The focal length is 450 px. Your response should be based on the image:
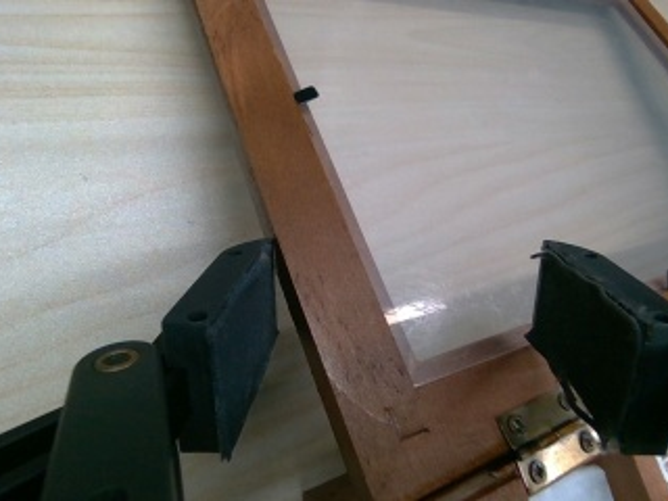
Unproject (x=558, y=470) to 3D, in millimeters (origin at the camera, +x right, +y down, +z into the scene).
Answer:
(46, 45, 89)

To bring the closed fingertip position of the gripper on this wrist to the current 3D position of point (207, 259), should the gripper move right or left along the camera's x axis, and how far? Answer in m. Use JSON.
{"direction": "left", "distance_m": 0.054}

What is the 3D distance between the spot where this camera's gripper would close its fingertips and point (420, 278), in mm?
42

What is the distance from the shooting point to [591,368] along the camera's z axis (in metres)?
0.075

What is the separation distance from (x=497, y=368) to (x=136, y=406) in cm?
7.2

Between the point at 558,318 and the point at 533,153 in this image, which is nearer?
the point at 558,318

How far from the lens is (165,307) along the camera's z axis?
0.122m

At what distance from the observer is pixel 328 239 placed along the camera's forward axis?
0.328 ft

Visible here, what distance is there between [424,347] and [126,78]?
12.2 cm

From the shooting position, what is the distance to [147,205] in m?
0.129

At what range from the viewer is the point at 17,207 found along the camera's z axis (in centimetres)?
11.7

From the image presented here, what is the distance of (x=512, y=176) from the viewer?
186mm

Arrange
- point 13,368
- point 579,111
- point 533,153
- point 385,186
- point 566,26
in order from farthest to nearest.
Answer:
1. point 566,26
2. point 579,111
3. point 533,153
4. point 385,186
5. point 13,368

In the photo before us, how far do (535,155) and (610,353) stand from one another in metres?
0.148

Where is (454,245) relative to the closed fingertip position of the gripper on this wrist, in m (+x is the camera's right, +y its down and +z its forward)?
(0.025, -0.008, 0.051)

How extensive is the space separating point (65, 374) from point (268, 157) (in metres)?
0.069

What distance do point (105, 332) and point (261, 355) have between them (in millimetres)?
54

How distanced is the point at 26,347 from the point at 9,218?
0.032 metres

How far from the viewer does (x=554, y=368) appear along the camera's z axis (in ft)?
0.295

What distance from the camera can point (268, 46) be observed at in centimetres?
12.3

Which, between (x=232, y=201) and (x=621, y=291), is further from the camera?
(x=232, y=201)

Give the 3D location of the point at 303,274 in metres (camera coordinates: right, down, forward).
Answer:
(-0.006, 0.005, 0.093)

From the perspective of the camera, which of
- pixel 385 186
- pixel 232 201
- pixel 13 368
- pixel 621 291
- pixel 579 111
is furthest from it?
pixel 579 111

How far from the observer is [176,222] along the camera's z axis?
0.130m

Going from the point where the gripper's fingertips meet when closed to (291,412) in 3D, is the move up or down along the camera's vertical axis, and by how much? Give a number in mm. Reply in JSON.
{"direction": "down", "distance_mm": 38}

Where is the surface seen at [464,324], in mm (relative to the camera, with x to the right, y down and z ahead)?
(45, 25, 152)

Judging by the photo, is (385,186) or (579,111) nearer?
(385,186)
